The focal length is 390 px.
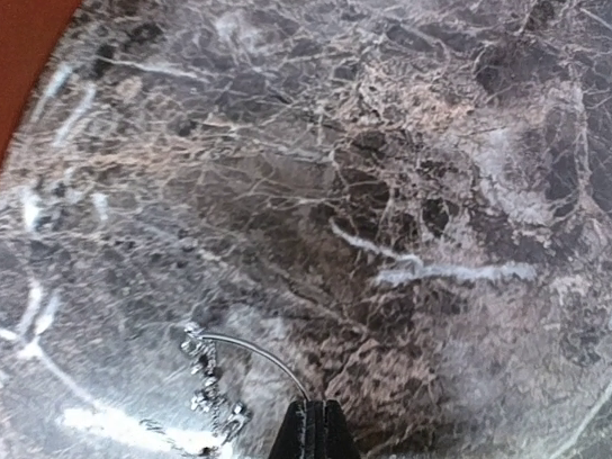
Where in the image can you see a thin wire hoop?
(264,353)

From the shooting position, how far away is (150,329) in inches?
4.12

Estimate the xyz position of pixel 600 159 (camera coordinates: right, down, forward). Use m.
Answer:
(0.092, -0.022, 0.095)

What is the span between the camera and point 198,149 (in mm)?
103

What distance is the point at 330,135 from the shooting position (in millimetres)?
101

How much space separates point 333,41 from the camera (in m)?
0.100

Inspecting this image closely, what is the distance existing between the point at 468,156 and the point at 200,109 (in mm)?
76

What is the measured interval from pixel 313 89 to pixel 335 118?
0.010 m

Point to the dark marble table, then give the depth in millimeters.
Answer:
(469, 176), 98 millimeters

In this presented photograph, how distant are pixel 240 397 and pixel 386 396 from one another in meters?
0.042

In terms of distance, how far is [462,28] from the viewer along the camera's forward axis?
0.098 metres

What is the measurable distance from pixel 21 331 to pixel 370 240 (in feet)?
0.403

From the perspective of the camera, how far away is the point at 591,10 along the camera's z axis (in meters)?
0.094

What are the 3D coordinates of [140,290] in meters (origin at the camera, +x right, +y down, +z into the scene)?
(-0.048, 0.018, 0.105)

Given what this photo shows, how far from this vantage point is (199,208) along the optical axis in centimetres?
10.3

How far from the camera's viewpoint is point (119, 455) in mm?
106
